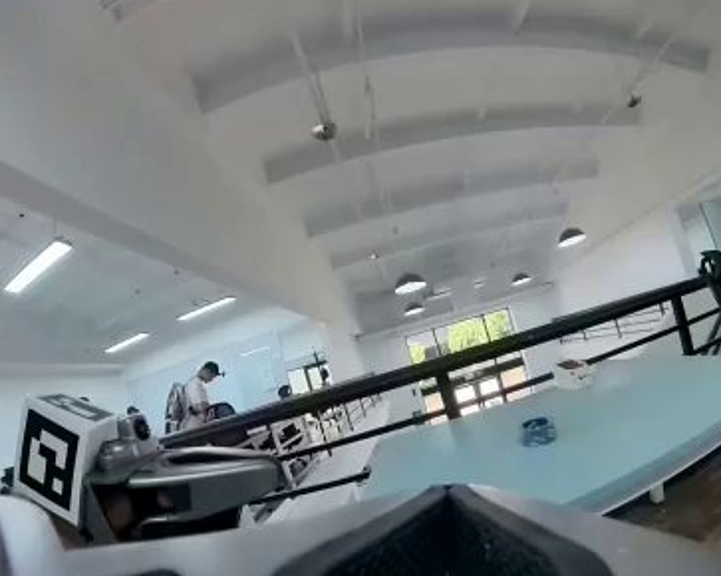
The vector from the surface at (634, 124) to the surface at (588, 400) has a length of 18.9 feet.
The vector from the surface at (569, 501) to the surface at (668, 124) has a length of 19.5 feet.
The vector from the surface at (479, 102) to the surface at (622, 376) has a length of 12.6 feet.
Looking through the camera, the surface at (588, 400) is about 2.4 feet away.
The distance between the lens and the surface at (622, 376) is 2.6 feet.
